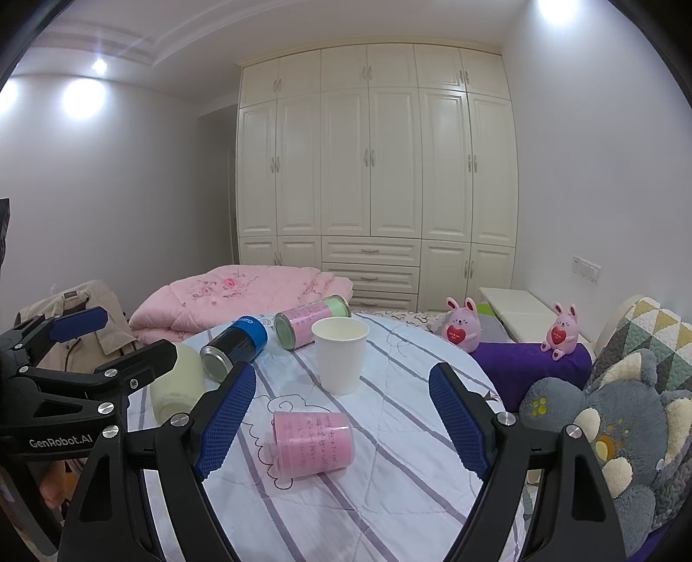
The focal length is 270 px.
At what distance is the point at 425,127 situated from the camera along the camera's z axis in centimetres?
166.1

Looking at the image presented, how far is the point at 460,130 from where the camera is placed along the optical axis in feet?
5.25

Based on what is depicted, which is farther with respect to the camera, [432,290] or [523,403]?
[432,290]

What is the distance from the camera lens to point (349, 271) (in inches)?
84.82

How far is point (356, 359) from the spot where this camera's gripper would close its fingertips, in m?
0.20

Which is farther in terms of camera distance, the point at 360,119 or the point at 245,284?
the point at 360,119

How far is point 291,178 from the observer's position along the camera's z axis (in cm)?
202.5

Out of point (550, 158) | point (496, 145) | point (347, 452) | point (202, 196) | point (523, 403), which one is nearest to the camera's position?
point (347, 452)

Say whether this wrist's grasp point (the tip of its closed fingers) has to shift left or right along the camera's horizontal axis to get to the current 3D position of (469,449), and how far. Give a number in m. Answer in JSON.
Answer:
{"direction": "right", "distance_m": 0.042}

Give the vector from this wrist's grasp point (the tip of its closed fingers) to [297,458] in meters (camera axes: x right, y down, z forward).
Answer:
(-0.037, 0.099, 0.063)

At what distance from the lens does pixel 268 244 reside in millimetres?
2246

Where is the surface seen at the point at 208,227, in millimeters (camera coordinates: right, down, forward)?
(-1790, -935, 3213)

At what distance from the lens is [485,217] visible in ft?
5.81

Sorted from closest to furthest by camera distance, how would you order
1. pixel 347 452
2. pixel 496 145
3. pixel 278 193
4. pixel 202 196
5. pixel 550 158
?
pixel 347 452, pixel 550 158, pixel 496 145, pixel 278 193, pixel 202 196

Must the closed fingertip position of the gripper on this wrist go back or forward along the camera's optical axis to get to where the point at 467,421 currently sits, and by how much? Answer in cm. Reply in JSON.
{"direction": "back", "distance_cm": 5.3}

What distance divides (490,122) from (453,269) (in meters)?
1.26

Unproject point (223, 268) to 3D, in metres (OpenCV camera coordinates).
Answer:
(-0.785, -0.188, 1.662)

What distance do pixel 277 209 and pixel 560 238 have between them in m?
2.09

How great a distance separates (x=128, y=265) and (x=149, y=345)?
2.85 m

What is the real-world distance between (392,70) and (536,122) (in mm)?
1177

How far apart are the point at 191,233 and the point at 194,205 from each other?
0.37m

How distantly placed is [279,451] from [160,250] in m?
3.06

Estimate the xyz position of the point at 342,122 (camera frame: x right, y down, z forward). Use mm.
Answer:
(12, -1375, 1787)

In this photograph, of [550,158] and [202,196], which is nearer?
[550,158]

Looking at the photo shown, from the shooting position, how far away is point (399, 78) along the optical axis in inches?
61.34

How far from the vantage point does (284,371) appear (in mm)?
388

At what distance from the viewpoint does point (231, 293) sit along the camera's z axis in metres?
1.22
